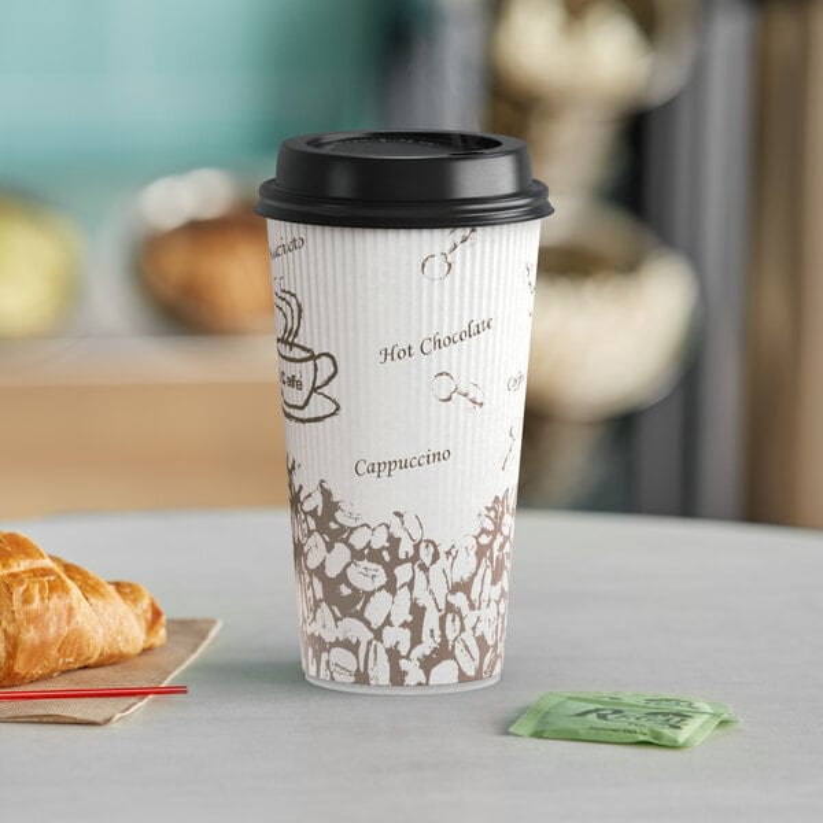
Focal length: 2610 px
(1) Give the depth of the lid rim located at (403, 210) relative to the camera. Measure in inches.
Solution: 31.2 inches
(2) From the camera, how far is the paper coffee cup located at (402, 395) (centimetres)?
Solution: 81.1 centimetres
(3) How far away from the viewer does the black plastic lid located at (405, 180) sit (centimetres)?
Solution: 79.3 centimetres
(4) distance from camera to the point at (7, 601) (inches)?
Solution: 32.1 inches
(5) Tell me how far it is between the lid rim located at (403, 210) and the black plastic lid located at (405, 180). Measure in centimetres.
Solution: 0.9 centimetres
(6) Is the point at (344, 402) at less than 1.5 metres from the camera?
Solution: yes
